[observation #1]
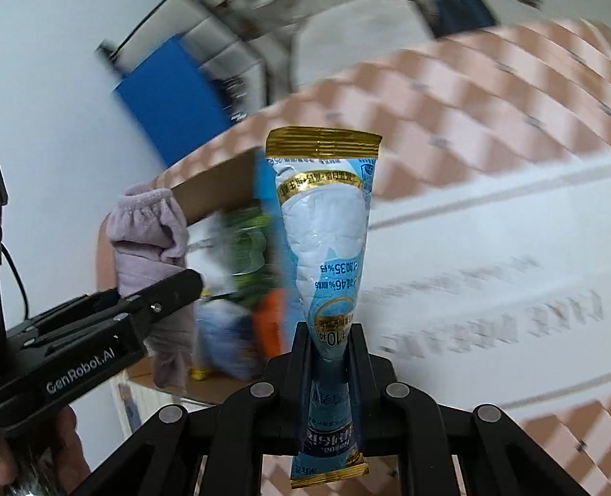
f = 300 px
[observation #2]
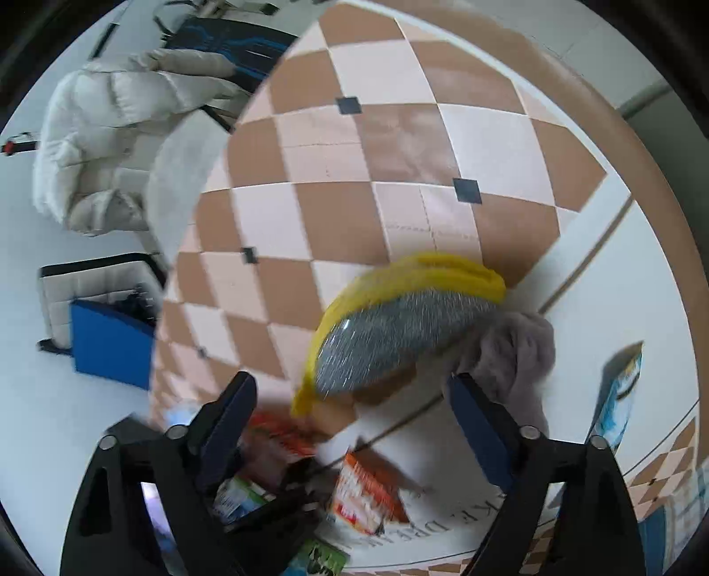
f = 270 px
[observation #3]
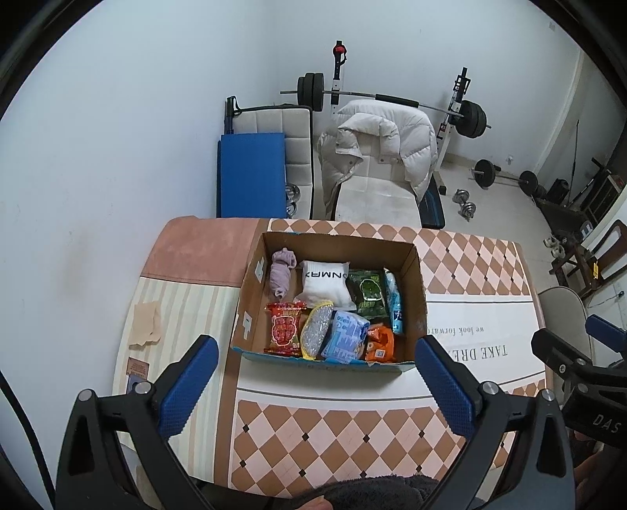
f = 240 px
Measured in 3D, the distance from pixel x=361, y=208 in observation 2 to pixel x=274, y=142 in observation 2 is 54 millimetres.
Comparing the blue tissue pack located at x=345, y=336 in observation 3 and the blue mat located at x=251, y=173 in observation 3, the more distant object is the blue mat.
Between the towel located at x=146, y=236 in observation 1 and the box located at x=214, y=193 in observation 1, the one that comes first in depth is the towel.
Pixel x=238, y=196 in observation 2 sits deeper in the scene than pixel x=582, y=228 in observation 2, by 51 millimetres.
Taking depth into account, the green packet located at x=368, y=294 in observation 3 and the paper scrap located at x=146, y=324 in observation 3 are 547 millimetres apart.
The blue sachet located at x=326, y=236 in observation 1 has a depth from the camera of 90 millimetres.
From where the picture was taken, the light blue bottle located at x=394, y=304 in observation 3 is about 489 millimetres away.
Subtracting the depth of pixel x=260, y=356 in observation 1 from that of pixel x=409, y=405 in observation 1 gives -286 millimetres.
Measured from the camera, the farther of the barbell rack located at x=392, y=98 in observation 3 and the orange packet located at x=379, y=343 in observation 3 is the barbell rack.
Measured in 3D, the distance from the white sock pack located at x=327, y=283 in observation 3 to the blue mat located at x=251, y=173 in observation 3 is 718 millimetres.
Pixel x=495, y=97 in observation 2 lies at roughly 68 millimetres from the camera.
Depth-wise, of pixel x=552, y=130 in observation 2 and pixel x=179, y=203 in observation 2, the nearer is pixel x=552, y=130 in observation 2.
